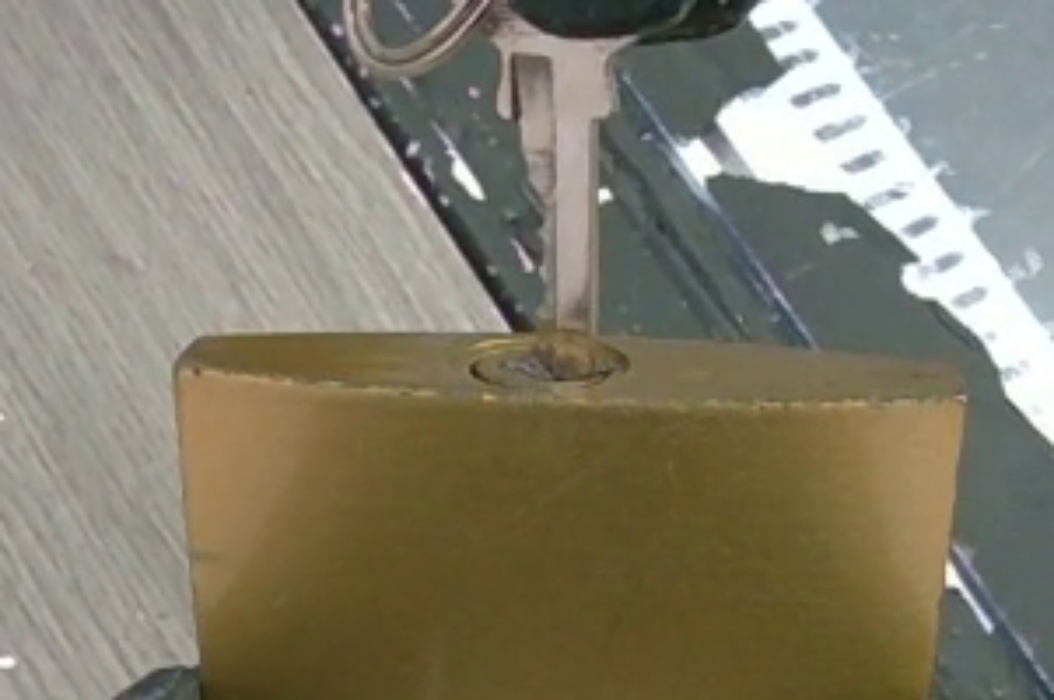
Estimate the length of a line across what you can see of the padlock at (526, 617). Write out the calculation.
True span ≈ 6.5 cm
Endpoints: (197, 617), (936, 617)
Apparent span = 936 − 197 = 739 px
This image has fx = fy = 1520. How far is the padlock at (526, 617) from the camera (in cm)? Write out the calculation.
Distance = focal length × true span ÷ apparent span = 1520 × 6.5 ÷ 739 = 13.4 cm
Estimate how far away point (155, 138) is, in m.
0.326
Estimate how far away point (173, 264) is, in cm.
31.6
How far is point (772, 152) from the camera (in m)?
0.380
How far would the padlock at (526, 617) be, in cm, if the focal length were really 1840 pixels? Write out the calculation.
Distance = focal length × true span ÷ apparent span = 1840 × 6.5 ÷ 739 = 16.2 cm
